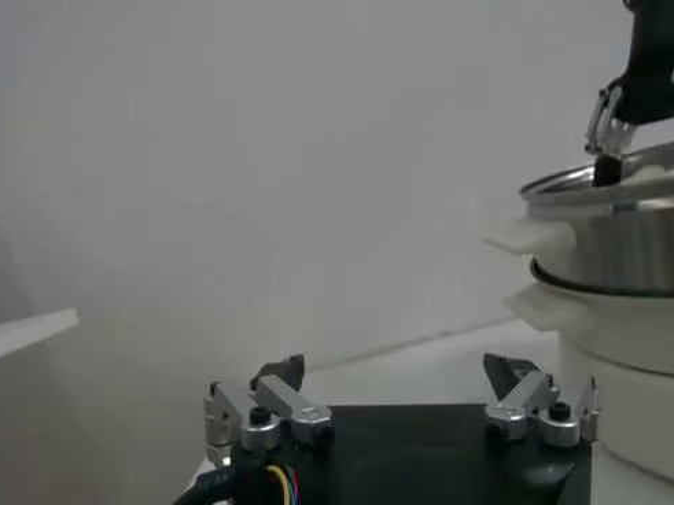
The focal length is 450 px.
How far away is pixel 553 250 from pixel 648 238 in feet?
0.214

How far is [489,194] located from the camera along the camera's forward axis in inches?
26.14

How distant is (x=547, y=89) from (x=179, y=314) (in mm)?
649

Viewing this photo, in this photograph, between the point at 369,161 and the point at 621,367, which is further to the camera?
the point at 369,161

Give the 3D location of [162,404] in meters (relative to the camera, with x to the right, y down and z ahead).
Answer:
(-0.279, 0.245, 0.746)

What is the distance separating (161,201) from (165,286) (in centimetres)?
13.0

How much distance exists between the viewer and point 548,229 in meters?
0.313

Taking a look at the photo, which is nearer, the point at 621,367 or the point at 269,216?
the point at 621,367

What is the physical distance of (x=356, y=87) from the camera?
649 mm

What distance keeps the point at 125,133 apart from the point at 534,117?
1.959 ft

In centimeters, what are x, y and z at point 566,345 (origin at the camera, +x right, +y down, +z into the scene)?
(19.0, 7.7, 35.8)

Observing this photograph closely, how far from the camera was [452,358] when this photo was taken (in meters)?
0.617

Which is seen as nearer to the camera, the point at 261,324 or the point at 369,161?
the point at 369,161

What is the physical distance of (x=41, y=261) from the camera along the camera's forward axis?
71.5 cm

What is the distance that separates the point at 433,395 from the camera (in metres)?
0.529

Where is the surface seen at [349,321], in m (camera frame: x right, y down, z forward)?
(0.021, 0.109, 0.707)

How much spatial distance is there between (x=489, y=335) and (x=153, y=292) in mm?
516

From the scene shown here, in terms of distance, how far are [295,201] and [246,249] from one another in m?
0.105

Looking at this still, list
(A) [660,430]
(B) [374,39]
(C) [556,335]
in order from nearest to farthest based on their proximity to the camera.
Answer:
(A) [660,430]
(C) [556,335]
(B) [374,39]

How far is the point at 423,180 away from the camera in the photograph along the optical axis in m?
0.666

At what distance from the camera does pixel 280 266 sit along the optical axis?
69.8 cm

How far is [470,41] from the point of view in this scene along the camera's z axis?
630 millimetres

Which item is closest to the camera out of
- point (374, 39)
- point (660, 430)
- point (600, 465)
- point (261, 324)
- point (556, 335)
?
point (660, 430)
